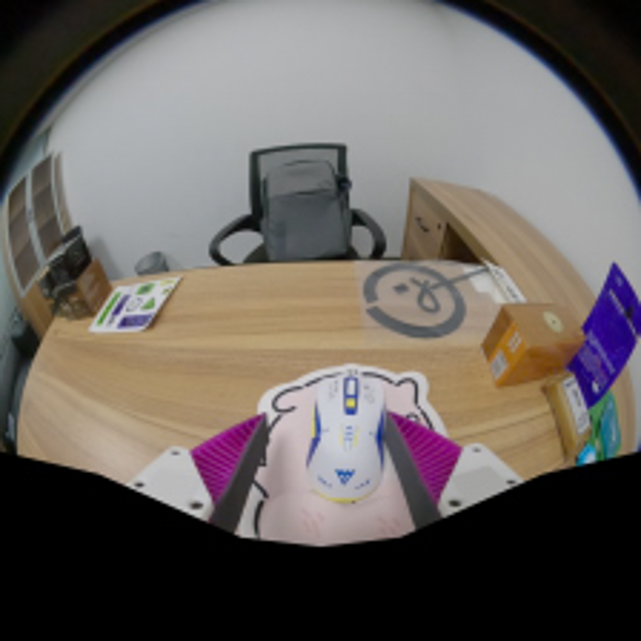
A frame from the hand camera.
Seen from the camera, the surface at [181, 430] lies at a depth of 22 centimeters.
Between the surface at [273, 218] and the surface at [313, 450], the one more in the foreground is the surface at [313, 450].
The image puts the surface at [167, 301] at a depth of 37 centimeters.
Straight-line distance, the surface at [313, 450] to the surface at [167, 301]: 35 centimeters.
